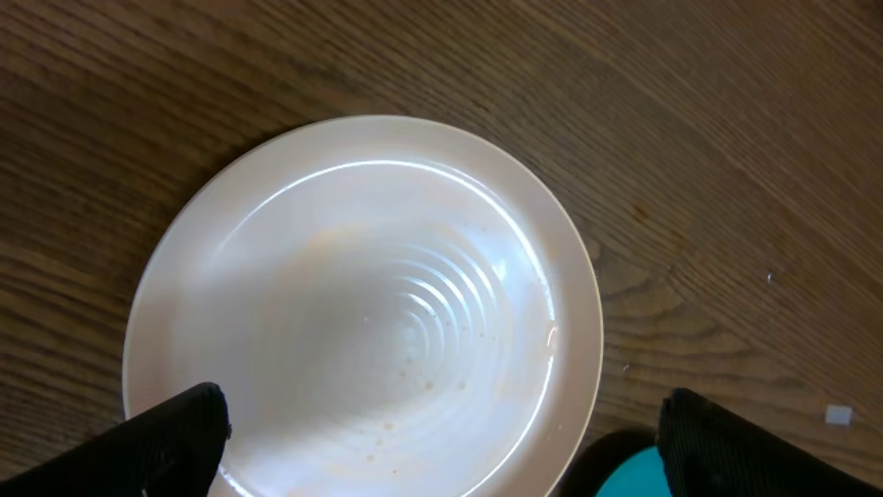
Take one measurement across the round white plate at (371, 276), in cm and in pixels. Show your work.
Actual span ≈ 18.4 cm
Edge pixels: (133, 306), (600, 306)
Span in the image = 600 - 133 = 467 px
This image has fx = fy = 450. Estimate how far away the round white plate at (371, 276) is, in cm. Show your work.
Depth = focal length · actual span / span in the image = 450 · 18.4 / 467 = 17.7 cm
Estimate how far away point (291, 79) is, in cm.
18.8
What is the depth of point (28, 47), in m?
0.160
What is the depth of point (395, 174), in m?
0.187
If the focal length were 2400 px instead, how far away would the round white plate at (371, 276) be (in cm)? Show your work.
Depth = focal length · actual span / span in the image = 2400 · 18.4 / 467 = 94.6 cm
